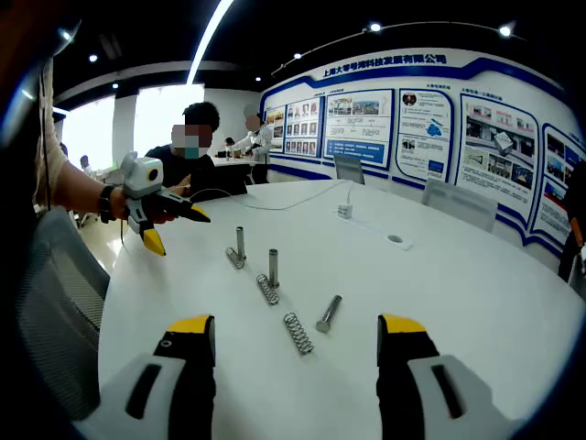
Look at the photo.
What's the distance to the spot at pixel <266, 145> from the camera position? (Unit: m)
Roughly 2.394 metres from the viewpoint.
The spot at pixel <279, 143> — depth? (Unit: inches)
Looks like 149.7 inches.
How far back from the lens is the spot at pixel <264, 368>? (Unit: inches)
That's 5.7 inches.
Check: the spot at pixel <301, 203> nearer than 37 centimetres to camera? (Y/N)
N.
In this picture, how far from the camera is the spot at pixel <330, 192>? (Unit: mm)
The depth is 827 millimetres.
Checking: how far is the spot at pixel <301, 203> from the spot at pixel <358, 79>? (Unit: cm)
That's roughly 248.0 centimetres.
